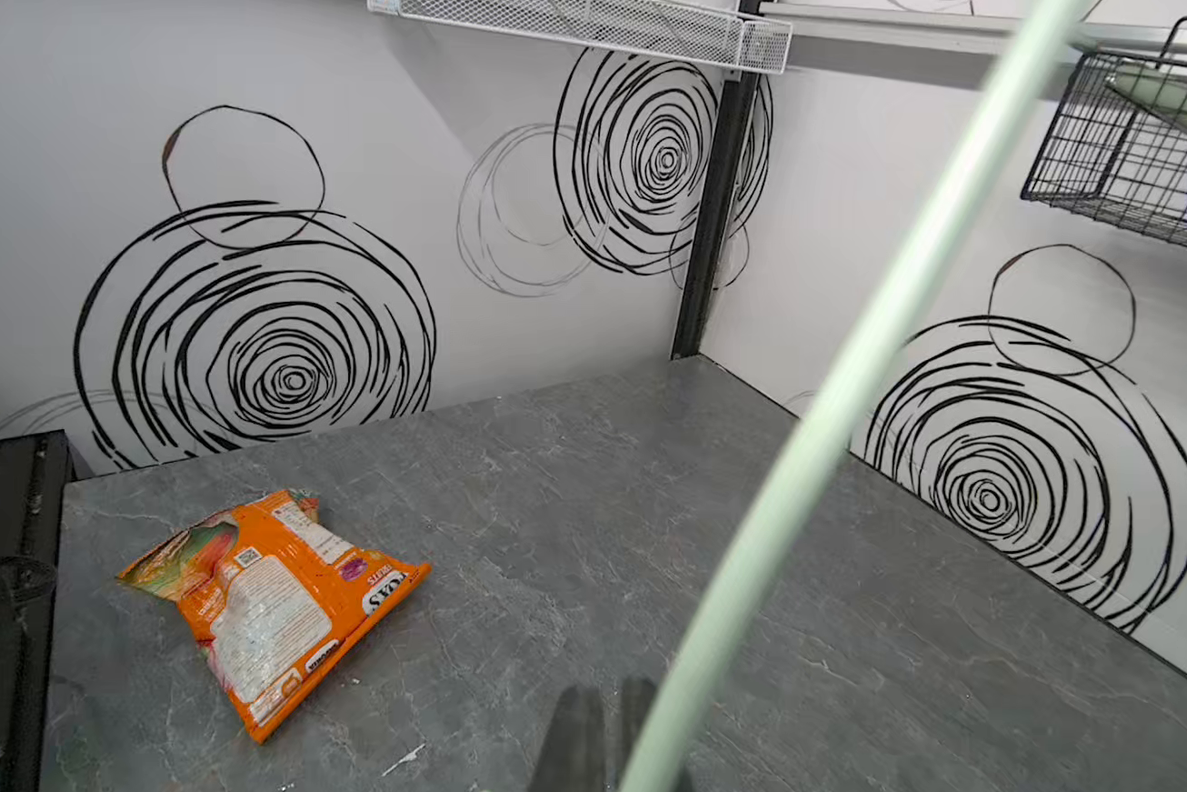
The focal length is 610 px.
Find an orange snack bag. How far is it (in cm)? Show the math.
Location: (275, 588)
Endpoints: (207, 518), (344, 654)
Size in pixels = sqrt((344 - 207)^2 + (654 - 518)^2) = 193 px
True size ≈ 13.0 cm
Distance from the camera = focal length * true size / size in pixels = 610 * 13.0 / 193 = 41.1 cm
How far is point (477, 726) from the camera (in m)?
0.37
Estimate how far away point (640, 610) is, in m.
0.46
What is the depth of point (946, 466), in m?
0.67
